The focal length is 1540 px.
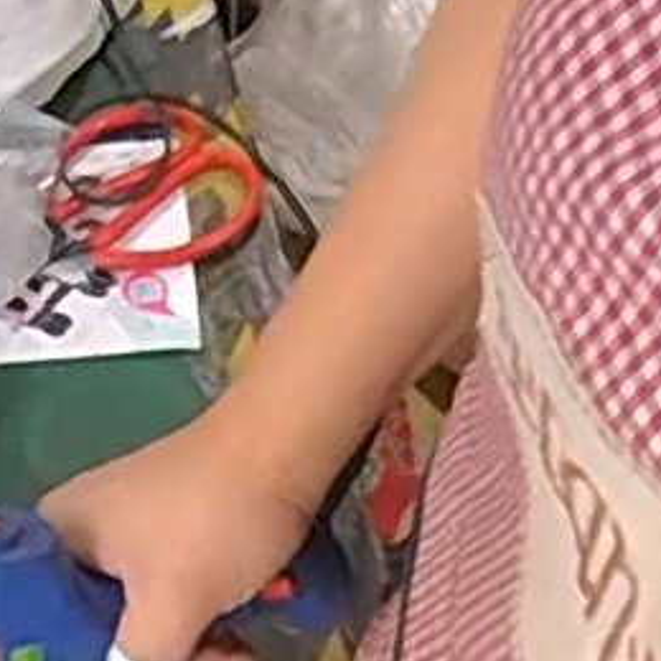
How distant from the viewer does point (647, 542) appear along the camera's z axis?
0.774 ft

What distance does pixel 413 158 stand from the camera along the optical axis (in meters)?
0.431

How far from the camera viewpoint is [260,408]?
17.76 inches

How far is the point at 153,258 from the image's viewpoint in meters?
0.731

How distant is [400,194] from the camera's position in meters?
0.433

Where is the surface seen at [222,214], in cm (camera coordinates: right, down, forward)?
(-5.3, -5.7, 75.5)

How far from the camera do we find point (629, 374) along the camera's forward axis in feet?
0.690

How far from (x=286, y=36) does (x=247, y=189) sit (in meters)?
0.301

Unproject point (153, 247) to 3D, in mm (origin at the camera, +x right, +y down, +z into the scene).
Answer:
(-85, -40, 738)

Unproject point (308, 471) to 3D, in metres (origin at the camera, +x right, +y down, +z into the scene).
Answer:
(-0.007, 0.042, 0.454)

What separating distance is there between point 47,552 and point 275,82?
0.654 meters

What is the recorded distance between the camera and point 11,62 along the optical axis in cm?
76.9

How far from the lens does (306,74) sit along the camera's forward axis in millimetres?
1042

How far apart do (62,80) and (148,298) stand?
0.146 meters

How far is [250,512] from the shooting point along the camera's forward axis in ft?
1.474

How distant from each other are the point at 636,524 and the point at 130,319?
1.630 feet
